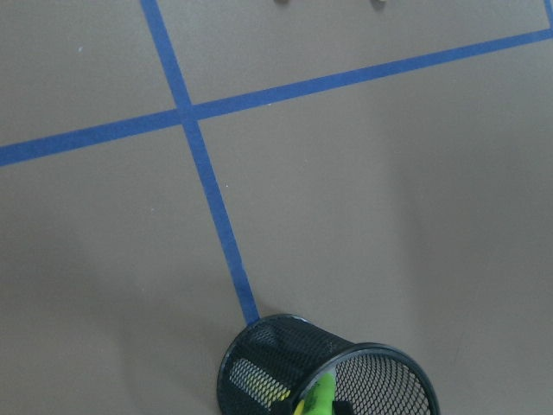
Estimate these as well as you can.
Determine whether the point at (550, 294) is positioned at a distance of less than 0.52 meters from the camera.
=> yes
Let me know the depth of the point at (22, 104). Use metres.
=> 0.215 meters
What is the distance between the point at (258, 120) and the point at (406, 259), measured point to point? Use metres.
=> 0.157 meters
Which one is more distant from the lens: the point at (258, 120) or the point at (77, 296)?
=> the point at (258, 120)
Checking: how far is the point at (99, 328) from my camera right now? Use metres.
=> 0.224 meters
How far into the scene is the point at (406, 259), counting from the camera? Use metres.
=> 0.311 meters
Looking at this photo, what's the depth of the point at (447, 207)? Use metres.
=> 0.331 meters
